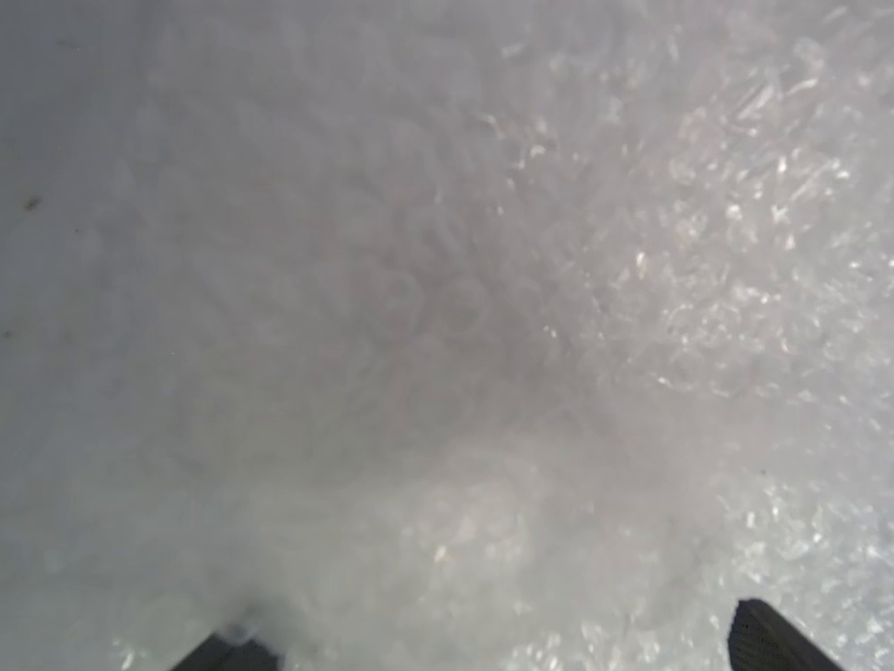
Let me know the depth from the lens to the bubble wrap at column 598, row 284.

The distance from the camera to the bubble wrap is 93 millimeters.

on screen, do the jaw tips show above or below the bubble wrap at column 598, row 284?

The jaw tips appear below the bubble wrap at column 598, row 284 in the camera image.

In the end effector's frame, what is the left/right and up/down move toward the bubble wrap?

To face the bubble wrap head-on, the hand should translate 16 millimeters to the right and 57 millimeters up.

